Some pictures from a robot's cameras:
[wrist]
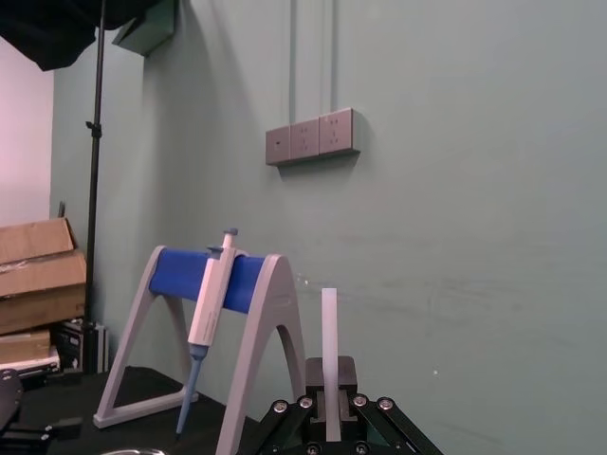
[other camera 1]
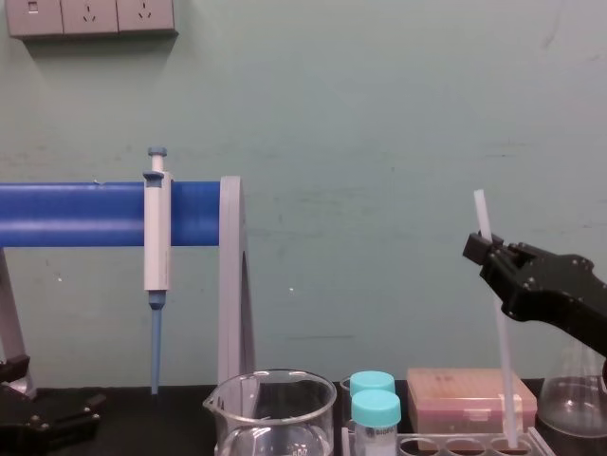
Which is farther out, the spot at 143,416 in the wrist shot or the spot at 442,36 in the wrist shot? The spot at 442,36 in the wrist shot.
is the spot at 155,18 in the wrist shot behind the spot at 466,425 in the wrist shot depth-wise Yep.
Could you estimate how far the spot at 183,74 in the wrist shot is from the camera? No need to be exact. 51 inches.
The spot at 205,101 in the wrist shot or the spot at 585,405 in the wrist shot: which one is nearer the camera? The spot at 585,405 in the wrist shot.
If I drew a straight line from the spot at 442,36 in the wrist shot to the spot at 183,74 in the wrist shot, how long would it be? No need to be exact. 37 inches.
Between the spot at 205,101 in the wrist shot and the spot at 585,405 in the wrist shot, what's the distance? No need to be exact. 47 inches.
